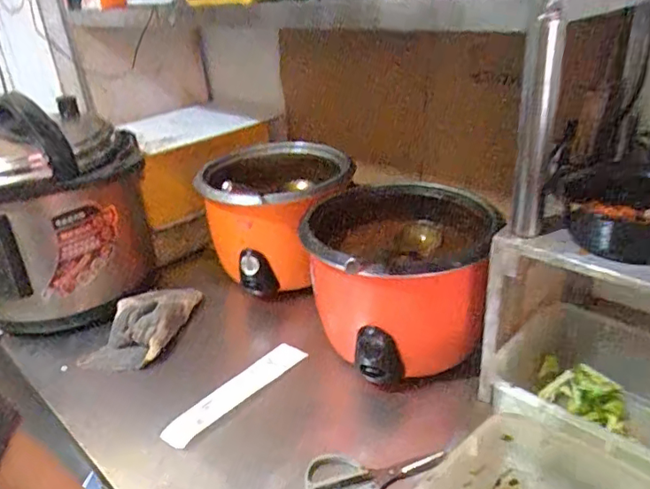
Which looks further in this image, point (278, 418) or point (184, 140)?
point (184, 140)

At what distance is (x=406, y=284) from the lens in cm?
66.5

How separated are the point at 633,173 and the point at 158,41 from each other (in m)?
0.866

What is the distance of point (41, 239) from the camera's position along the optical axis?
82.6 centimetres

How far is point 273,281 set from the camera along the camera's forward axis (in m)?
0.910

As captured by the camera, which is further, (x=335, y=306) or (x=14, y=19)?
(x=14, y=19)

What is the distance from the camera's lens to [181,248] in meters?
1.087

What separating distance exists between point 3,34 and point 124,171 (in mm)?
669

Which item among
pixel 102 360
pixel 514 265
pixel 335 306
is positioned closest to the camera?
pixel 514 265

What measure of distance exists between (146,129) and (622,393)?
0.923 meters

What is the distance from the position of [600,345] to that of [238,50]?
1.046 m

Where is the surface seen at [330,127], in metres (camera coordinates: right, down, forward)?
(0.013, -0.255, 1.171)

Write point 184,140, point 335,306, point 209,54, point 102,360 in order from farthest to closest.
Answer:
point 209,54
point 184,140
point 102,360
point 335,306

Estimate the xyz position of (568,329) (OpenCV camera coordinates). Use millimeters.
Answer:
(332, 115, 734)

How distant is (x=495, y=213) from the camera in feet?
2.457

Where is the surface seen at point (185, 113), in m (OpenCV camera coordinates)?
(-0.285, -0.267, 1.103)

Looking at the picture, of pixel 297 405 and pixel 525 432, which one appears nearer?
pixel 525 432

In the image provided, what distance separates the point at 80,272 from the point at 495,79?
69.4cm

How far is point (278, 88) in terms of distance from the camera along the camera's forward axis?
1237 mm

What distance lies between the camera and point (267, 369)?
2.596 feet

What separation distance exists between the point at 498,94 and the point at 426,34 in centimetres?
13.6

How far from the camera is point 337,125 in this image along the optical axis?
3.724 feet

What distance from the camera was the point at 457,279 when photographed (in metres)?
0.634
